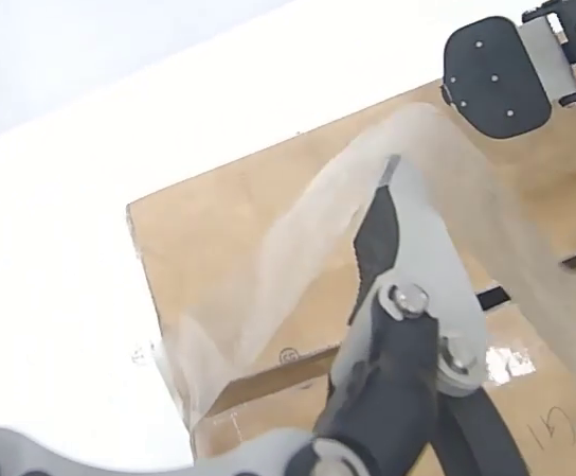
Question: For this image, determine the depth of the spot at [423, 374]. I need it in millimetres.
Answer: 89 mm.

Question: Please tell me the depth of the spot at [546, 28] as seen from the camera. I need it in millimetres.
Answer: 254 mm.

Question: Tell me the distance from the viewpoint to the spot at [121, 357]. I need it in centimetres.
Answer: 43.9 cm.

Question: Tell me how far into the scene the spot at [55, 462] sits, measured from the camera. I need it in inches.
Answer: 2.5 in.

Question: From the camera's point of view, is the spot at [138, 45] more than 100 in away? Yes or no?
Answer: No.

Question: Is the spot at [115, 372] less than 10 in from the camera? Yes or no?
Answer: No.

